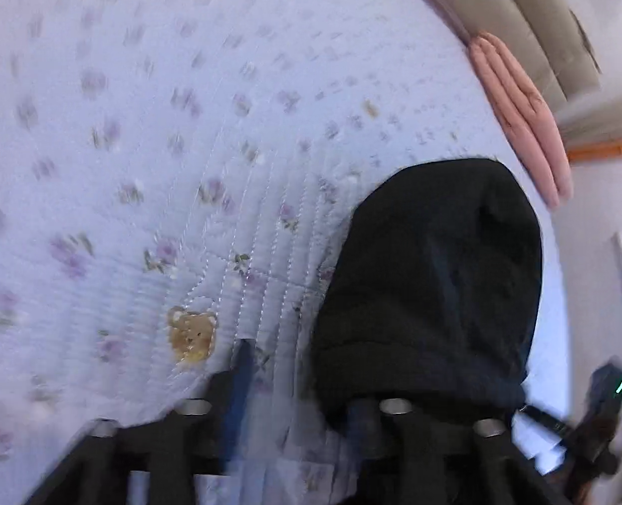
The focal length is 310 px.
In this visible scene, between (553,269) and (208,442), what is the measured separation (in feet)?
3.494

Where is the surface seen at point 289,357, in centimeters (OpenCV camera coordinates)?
(-1.0, 5.0, 14.2)

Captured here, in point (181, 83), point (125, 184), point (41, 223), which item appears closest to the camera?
point (41, 223)

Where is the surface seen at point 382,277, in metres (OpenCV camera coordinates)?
(0.032, 0.011, 0.137)

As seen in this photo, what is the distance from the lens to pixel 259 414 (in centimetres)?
12.3

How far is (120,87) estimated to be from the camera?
4.89 inches

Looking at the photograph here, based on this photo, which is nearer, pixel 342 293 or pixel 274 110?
pixel 342 293

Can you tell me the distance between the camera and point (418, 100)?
1.182 ft

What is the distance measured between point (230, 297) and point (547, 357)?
2.280 ft

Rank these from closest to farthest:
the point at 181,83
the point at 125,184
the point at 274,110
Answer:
the point at 125,184 < the point at 181,83 < the point at 274,110

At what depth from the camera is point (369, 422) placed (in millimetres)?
77

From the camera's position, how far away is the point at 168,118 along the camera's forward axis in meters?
0.138

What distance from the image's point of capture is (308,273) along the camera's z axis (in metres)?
0.164

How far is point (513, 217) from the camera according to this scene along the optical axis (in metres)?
0.170

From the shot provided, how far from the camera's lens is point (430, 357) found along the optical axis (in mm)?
120

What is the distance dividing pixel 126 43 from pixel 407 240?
19.9 cm

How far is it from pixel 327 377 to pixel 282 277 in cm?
5.6

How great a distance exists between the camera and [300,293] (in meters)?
0.157

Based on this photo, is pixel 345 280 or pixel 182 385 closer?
pixel 182 385

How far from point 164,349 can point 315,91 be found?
21.0cm

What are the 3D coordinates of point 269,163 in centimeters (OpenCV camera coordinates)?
(-2.3, -5.1, 17.0)

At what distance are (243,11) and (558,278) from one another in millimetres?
1160

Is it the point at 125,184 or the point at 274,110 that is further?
the point at 274,110
